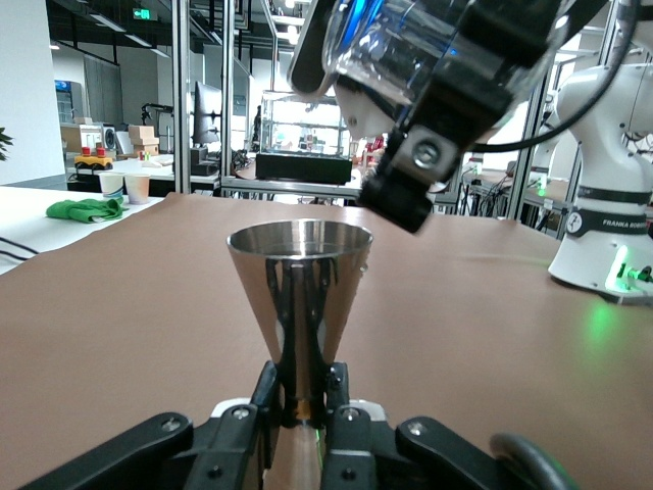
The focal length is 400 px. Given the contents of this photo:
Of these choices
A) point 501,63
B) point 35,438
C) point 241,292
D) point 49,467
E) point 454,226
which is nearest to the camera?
point 501,63

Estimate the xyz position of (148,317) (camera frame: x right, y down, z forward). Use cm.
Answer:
(-22.8, 8.6, 49.6)

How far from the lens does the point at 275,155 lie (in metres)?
1.943

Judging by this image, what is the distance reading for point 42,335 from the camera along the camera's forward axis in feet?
1.423

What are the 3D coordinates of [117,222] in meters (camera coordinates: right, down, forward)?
(-0.507, -0.066, 0.942)

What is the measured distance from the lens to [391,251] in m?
0.883

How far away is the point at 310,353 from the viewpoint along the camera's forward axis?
132 millimetres

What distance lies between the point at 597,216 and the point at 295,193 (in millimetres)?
1400

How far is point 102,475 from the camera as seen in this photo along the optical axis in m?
0.091

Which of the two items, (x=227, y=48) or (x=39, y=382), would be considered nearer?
(x=39, y=382)

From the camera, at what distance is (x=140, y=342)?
1.439 ft

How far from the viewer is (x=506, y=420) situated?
14.29 inches

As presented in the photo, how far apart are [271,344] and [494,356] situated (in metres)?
0.414

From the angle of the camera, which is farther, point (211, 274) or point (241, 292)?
point (211, 274)

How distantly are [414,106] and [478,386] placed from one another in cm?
33.8

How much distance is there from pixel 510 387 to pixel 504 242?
0.709 m

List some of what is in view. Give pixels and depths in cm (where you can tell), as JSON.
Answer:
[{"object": "beaker", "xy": [393, 51]}, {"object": "steel cup", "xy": [299, 291], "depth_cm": 11.9}]

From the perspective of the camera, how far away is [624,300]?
0.681 m
